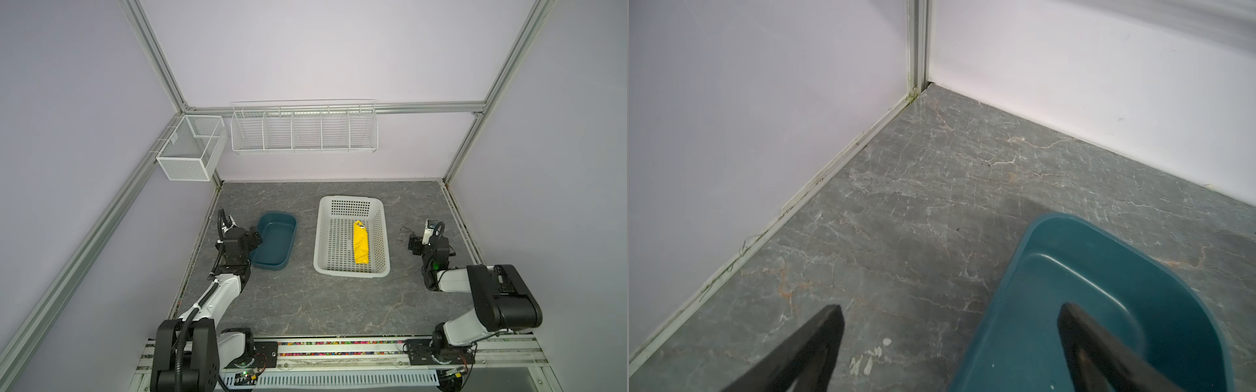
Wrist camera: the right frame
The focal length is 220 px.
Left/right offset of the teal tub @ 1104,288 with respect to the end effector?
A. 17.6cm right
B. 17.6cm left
A
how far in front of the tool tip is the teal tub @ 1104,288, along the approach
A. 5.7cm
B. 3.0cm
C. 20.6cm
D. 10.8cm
D
